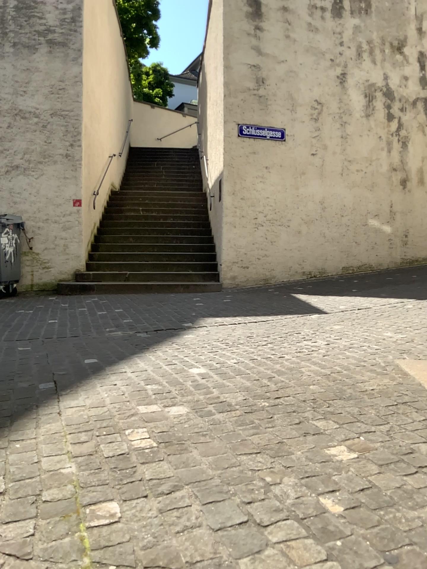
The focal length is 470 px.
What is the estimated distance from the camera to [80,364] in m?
3.00

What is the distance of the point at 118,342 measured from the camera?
3.82 m

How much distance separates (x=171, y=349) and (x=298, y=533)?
2322 mm

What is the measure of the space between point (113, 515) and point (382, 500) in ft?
2.57

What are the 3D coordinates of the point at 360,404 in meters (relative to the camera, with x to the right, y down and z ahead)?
(0.67, 0.56, 2.18)

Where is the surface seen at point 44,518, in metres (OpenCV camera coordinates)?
(-0.47, 0.65, 1.30)

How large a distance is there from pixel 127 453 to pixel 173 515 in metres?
0.43

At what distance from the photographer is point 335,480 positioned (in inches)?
59.2

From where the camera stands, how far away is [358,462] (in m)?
1.63

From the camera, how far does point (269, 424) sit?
1.95 metres

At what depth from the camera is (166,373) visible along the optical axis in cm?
273

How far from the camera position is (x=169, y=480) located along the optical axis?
1.50 meters

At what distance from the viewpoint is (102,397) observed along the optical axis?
2.27 meters

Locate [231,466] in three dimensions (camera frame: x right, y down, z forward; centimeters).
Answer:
(6, 62, 159)

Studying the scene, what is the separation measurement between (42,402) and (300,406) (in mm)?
1193

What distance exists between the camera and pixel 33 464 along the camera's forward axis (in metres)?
1.60
